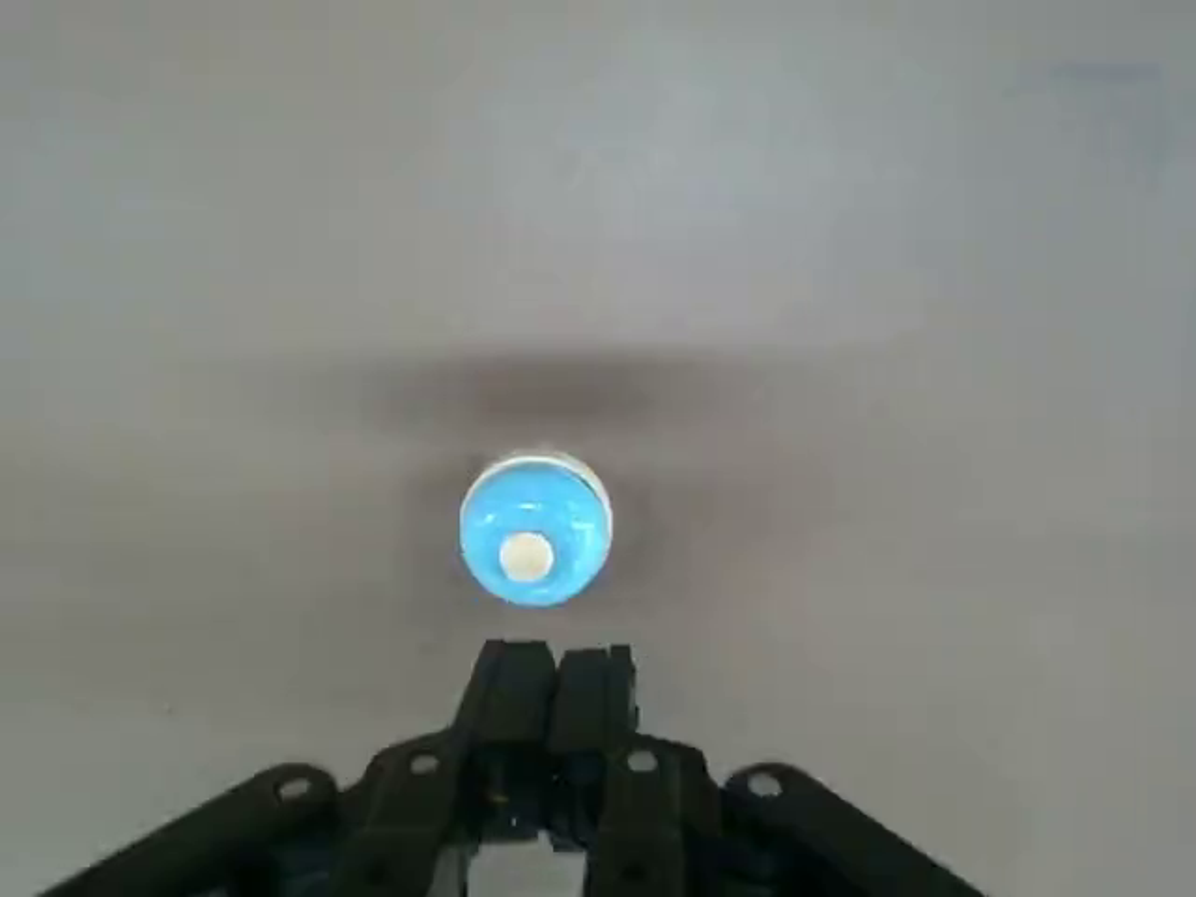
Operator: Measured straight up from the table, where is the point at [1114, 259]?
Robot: The point at [1114, 259] is 0 mm above the table.
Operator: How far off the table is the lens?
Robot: The camera is 292 mm above the table.
